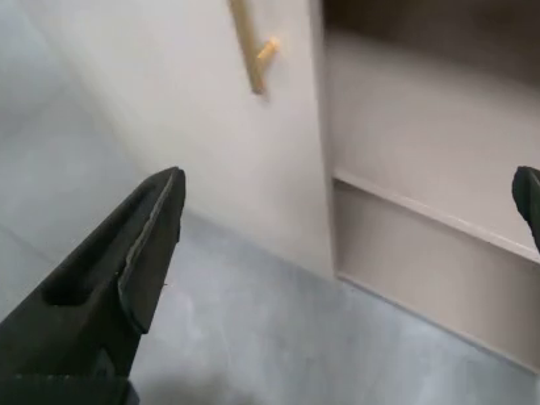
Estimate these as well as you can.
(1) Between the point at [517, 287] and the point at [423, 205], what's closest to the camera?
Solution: the point at [423, 205]
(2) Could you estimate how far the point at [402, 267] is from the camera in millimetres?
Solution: approximately 703 millimetres
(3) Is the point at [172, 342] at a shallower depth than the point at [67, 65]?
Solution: no
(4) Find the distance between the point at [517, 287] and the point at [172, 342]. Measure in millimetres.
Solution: approximately 614 millimetres
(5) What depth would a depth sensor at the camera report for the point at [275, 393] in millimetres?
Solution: approximately 761 millimetres
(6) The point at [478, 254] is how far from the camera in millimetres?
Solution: approximately 681 millimetres
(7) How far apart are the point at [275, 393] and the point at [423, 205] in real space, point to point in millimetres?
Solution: approximately 467 millimetres
